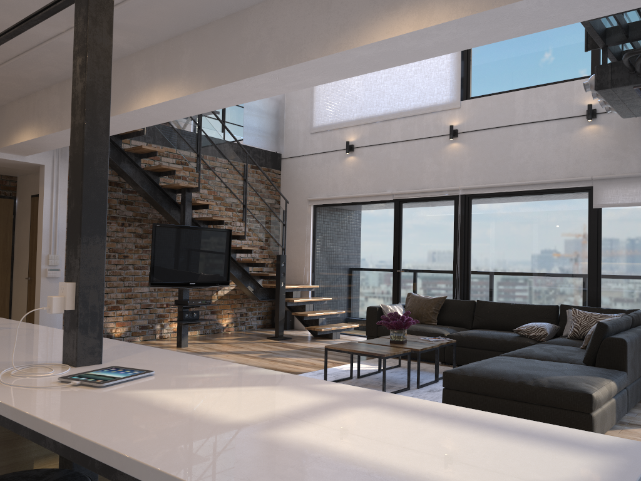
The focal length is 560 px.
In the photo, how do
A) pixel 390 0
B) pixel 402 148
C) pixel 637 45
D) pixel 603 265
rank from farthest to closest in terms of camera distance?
1. pixel 402 148
2. pixel 603 265
3. pixel 637 45
4. pixel 390 0

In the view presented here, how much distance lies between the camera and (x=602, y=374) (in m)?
3.87

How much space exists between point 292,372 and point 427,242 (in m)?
3.13

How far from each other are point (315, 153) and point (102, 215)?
717 cm

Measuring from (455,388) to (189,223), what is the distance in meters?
4.27

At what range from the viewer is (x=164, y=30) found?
381 cm

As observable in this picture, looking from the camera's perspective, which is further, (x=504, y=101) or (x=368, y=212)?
(x=368, y=212)

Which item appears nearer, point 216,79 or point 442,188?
point 216,79

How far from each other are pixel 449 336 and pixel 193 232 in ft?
10.8

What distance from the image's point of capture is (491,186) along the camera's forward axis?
23.2ft

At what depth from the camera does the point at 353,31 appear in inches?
115

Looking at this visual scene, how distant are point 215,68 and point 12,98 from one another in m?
3.05

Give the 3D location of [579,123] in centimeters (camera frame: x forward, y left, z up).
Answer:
(646, -302, 146)

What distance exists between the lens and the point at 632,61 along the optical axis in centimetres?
413

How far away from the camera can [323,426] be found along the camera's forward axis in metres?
1.30

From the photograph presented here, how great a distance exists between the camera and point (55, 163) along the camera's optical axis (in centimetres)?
650

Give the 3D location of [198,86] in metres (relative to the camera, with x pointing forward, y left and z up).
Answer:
(3.73, 0.82, 1.09)

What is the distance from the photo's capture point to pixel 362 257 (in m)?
8.43

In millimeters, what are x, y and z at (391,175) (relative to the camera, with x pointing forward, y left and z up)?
(8068, -1033, 1066)

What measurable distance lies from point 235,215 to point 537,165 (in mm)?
4442

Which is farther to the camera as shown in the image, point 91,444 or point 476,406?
point 476,406

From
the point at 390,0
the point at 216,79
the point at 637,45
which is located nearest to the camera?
the point at 390,0

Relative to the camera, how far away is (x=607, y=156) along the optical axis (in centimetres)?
626
